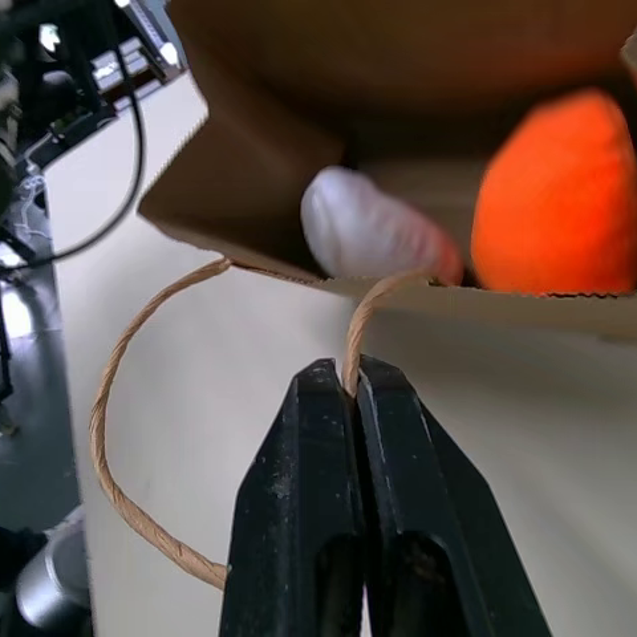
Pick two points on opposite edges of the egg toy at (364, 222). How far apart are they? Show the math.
Actual size ≈ 6.3 cm
Endpoints: (301, 222), (434, 224)
Size in the image = √((434 - 301)² + (224 - 222)²) = 133 px
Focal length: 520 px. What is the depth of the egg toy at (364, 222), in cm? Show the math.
Distance from the camera = focal length · actual size / size in the image = 520 · 6.3 / 133 = 24.6 cm
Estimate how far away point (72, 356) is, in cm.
37.8
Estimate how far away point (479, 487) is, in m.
0.064
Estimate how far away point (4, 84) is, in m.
0.282
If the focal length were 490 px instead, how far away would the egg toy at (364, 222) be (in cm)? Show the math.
Distance from the camera = focal length · actual size / size in the image = 490 · 6.3 / 133 = 23.2 cm
